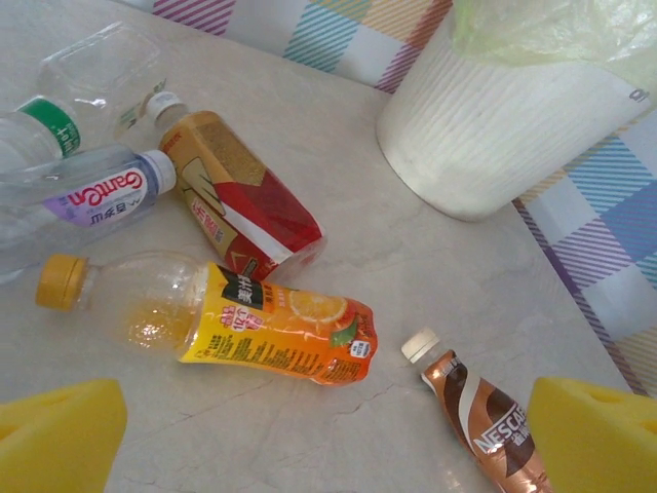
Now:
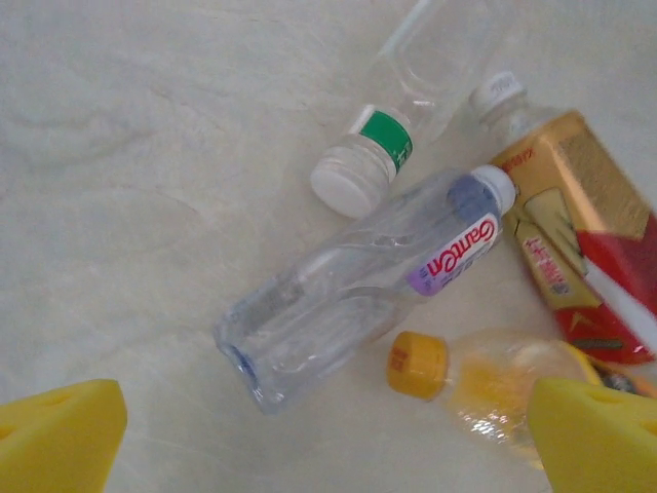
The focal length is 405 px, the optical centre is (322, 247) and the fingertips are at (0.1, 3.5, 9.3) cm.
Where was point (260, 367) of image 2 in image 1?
out of view
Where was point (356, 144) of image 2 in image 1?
[18, 119]
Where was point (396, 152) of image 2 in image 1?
[56, 128]
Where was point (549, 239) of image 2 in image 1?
[200, 196]
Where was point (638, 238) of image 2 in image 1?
[256, 186]
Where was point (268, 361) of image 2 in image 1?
out of view
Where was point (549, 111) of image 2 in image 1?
[194, 111]
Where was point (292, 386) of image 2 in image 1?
out of view
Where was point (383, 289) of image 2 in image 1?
[15, 209]
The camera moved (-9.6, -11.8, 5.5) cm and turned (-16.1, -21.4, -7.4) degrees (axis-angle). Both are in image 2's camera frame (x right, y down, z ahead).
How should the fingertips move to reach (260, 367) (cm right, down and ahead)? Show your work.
In image 1: out of view, so can't triangulate
Estimated depth ~ 16.8 cm
Right of the camera = (x - centre x) * depth / focal length = (260 - 322) * 16.8 / 405 = -2.6 cm
Down from the camera = (y - centre y) * depth / focal length = (367 - 247) * 16.8 / 405 = 5.0 cm
From the fingertips = (right, down, depth) - fingertips = (-2.6, 5.0, 16.8) - (0.1, 3.5, 9.3) = (-2.7, 1.5, 7.5) cm
Would the fingertips close on that exact spot? no
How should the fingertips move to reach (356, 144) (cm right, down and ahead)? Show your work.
In image 1: (18, 119)
Lens distortion: small
With the camera's turn undone = (18, 119) rotated by (16.1, 21.4, 7.4) degrees = (210, -14)
Shift in y = -14 - 144 = -158 px
Pixels from centre = -14 - 247 = -261 px
Depth = (focal length * move down - pixels from centre * move ahead) / shift = (405 * (-11.8) - (-261) * 5.5) / (-158) = (-4779 - (-1435.5)) / (-158) = -3343.5 / (-158) = 21.2 cm
Right of the camera = (x - centre x) * depth / focal length = (356 - 322) * 21.2 / 405 = 1.8 cm
Down from the camera = (y - centre y) * depth / focal length = (144 - 247) * 21.2 / 405 = -5.4 cm
From the fingertips = (right, down, depth) - fingertips = (1.8, -5.4, 21.2) - (0.1, 3.5, 9.3) = (1.7, -8.9, 11.9) cm
Would the fingertips close on that exact spot? no
